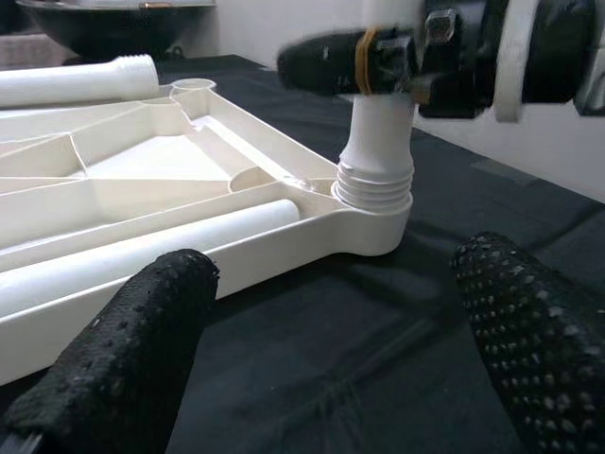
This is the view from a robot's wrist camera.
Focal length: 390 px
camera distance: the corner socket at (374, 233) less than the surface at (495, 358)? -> no
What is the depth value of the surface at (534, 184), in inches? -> The depth is 15.8 inches.
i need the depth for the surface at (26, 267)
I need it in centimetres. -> I'd estimate 18.7 centimetres.
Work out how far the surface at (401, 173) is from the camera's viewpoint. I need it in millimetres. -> Depth: 249 millimetres.
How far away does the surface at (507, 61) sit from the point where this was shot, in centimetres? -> I'd estimate 16.4 centimetres.
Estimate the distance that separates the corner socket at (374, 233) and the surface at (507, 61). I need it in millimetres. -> About 130 millimetres.
